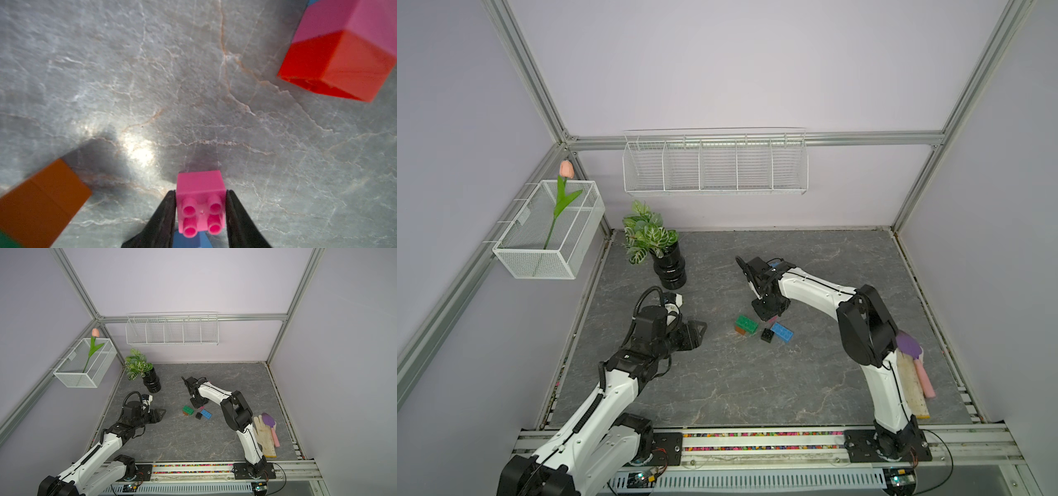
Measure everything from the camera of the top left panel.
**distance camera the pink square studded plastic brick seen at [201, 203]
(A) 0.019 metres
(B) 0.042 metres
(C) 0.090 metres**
(C)

